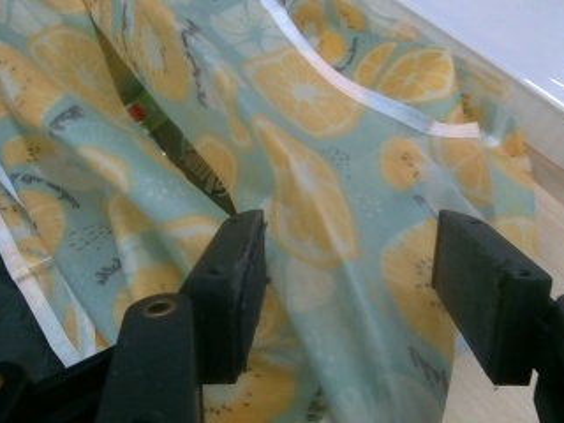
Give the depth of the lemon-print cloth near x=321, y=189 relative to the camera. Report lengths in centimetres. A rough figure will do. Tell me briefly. Close to 12 cm.
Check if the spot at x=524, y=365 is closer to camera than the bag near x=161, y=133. yes
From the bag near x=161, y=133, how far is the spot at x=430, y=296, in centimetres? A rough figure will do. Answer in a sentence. That's roughly 15 cm.
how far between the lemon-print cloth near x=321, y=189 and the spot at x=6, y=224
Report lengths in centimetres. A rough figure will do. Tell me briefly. About 18 cm apart.
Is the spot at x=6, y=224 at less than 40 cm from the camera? yes
